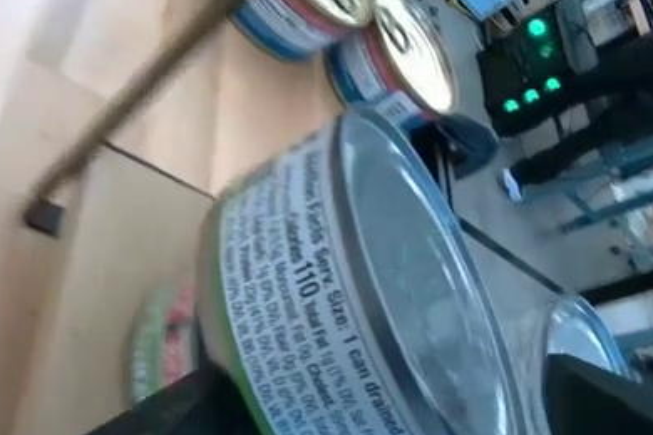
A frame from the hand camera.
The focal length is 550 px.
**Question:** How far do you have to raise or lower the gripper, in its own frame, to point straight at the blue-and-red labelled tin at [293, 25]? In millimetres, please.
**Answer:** up 87 millimetres

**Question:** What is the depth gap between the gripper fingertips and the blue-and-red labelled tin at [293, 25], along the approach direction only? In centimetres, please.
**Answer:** approximately 21.2 centimetres

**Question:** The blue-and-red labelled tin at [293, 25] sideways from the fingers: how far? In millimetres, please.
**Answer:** left 31 millimetres

